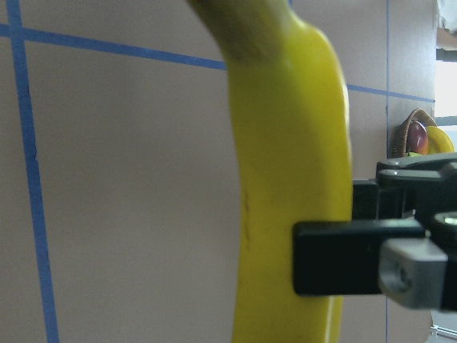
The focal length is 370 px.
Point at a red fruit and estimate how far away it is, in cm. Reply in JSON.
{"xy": [417, 143], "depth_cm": 92.2}
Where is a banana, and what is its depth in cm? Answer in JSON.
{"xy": [289, 100], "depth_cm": 10.9}
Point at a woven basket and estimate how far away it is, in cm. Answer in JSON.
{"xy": [418, 115], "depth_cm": 96.3}
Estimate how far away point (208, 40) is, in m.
0.457
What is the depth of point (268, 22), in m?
0.100
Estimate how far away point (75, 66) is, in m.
0.339
